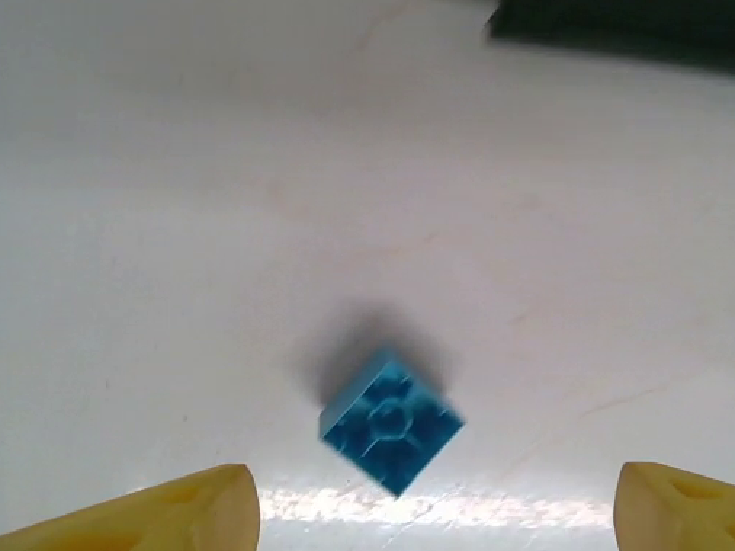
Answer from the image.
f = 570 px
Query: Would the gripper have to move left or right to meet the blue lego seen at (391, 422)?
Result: Left.
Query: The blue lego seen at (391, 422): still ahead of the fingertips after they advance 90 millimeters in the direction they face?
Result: No.
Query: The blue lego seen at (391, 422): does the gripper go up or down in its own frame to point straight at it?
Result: Down.
